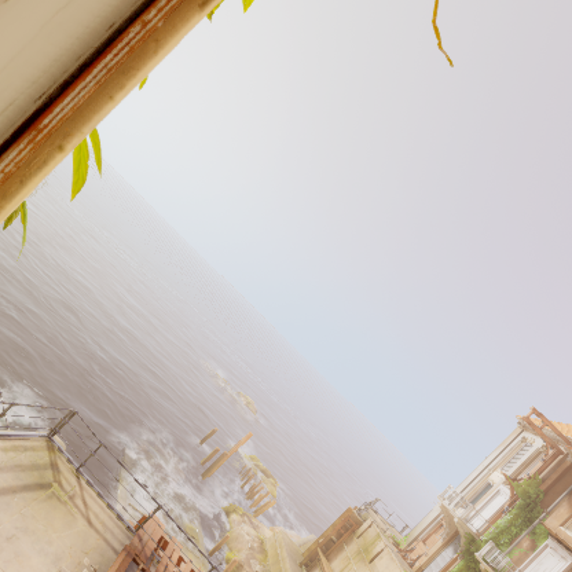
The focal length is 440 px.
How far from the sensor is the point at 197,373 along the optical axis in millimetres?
67383

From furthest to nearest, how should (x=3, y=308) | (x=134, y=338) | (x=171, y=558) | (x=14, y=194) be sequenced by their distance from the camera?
(x=134, y=338) > (x=3, y=308) > (x=171, y=558) > (x=14, y=194)

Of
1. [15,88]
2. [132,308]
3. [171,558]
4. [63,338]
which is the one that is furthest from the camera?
[132,308]

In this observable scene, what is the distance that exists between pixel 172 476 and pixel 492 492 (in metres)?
22.2

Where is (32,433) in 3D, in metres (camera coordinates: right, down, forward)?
(-6.52, 3.79, 10.56)

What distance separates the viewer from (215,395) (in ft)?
215

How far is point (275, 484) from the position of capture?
165ft

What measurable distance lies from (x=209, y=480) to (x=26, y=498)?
32.6 meters

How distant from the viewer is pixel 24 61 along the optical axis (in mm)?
479

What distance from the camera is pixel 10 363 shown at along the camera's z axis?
27.0 m

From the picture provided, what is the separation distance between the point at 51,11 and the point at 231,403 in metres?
70.6

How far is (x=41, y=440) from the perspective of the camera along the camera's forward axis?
35.3ft

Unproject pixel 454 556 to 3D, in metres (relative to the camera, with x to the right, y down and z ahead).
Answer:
(10.09, 16.60, 28.26)

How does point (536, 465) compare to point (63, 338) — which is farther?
point (63, 338)

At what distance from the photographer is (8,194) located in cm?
68

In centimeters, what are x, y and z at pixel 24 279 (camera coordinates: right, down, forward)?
(-2543, -56, 3987)

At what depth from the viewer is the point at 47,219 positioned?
6745 cm

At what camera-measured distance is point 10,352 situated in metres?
28.0

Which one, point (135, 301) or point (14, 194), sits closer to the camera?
point (14, 194)

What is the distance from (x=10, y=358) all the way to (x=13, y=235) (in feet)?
85.3

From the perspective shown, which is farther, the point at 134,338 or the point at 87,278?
the point at 87,278

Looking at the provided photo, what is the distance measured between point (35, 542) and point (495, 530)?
28.1 m

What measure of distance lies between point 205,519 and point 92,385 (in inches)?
536
